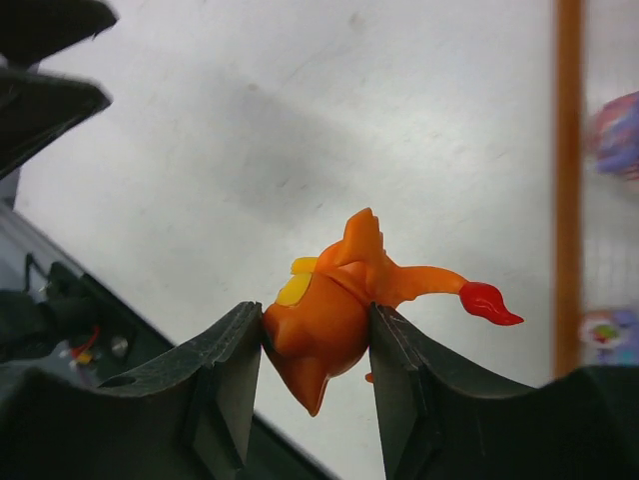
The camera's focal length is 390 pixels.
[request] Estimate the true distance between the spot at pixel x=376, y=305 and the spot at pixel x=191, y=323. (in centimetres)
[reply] 43.5
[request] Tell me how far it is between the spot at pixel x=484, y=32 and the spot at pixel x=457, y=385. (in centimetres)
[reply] 34.9
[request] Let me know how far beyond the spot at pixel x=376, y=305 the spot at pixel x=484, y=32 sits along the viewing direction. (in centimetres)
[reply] 19.8
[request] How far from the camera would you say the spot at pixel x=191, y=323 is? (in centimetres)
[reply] 51.4
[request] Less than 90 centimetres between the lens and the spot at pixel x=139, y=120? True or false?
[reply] True.
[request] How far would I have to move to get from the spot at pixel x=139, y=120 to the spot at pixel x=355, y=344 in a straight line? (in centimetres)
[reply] 49.5
